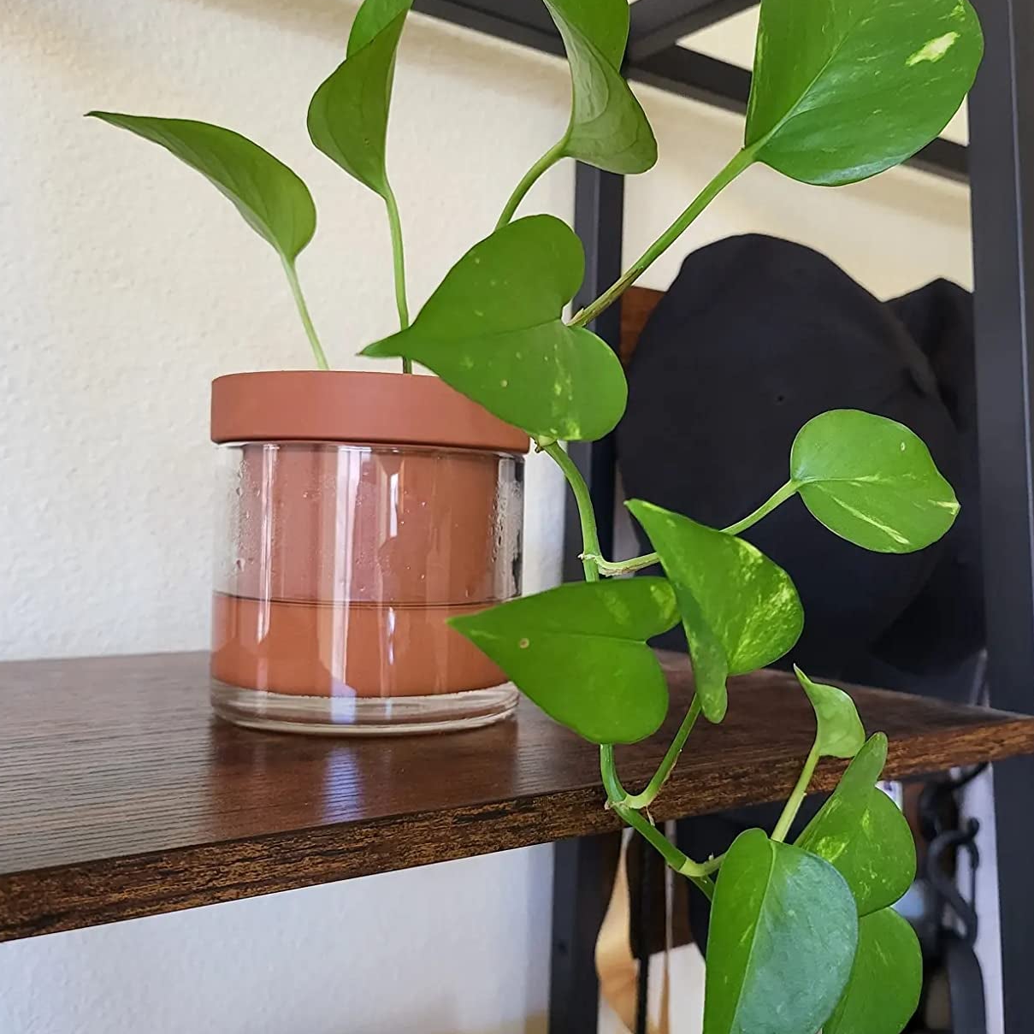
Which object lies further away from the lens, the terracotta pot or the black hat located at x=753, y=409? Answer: The black hat
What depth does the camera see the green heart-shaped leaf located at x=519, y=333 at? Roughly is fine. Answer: 50 centimetres
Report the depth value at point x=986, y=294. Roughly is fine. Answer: 77 centimetres
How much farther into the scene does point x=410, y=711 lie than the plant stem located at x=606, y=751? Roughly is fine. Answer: 11 centimetres
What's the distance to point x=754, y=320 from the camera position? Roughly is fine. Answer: 92 centimetres
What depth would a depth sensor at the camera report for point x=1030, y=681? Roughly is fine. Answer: 76 centimetres
